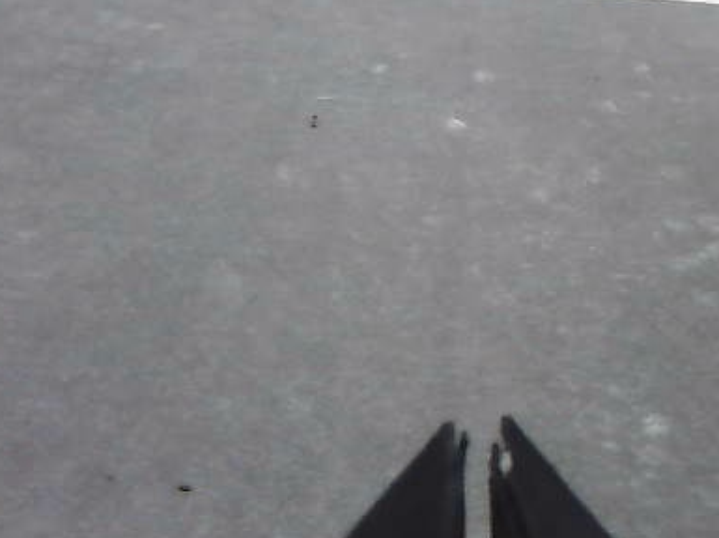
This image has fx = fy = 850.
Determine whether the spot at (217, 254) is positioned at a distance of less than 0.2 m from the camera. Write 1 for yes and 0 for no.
0

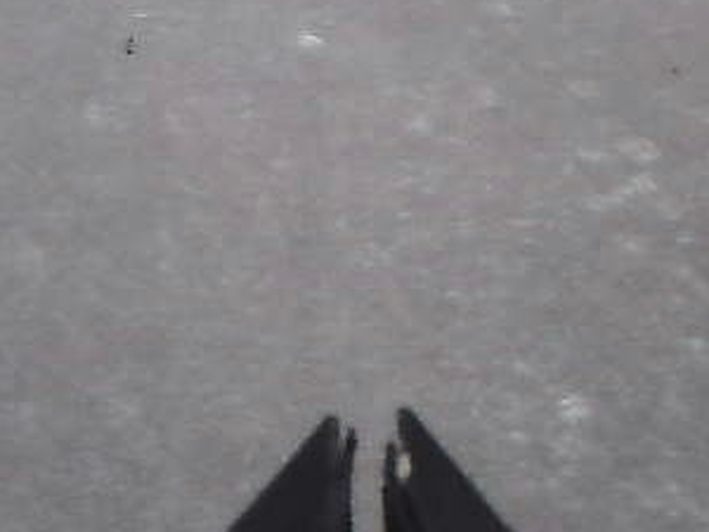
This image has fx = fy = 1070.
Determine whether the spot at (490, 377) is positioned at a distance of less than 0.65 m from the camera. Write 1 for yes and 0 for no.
1

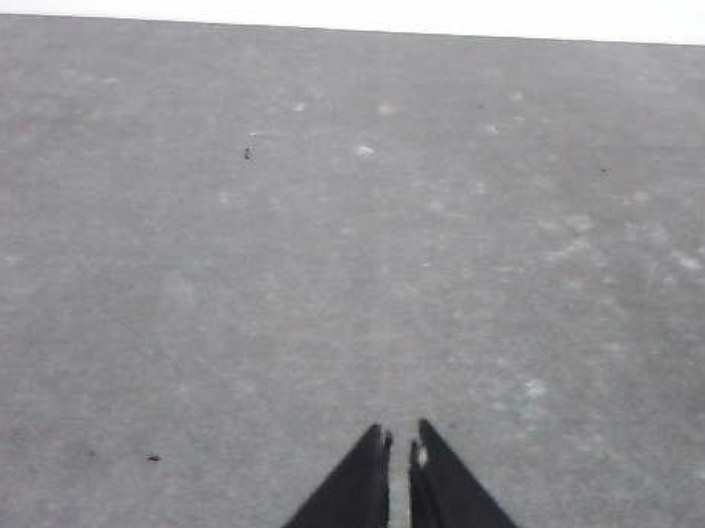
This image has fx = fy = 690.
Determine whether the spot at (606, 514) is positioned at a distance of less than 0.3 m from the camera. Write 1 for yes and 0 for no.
1

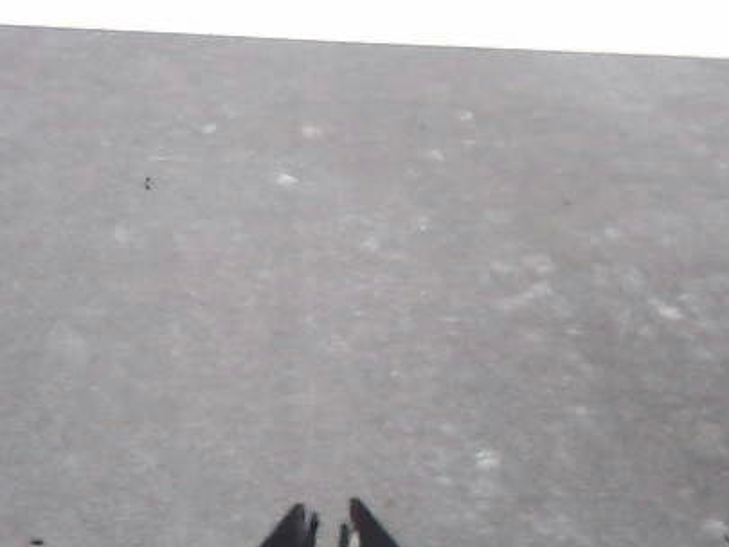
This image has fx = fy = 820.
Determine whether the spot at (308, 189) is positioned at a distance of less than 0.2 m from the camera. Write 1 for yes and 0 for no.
0

